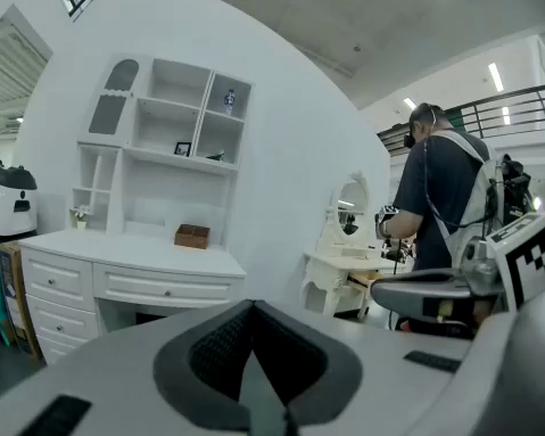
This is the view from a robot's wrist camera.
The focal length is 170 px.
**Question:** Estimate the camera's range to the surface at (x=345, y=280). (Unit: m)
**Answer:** approx. 1.187 metres

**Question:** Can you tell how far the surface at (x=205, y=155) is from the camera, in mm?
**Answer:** approx. 1121 millimetres

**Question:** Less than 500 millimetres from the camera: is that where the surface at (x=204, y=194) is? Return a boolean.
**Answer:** false

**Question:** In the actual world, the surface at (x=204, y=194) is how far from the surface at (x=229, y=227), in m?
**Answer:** approx. 0.340 metres

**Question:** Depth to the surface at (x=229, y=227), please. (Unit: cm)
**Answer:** approx. 103.2 centimetres

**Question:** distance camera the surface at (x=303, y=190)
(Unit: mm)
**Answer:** approx. 1478 millimetres

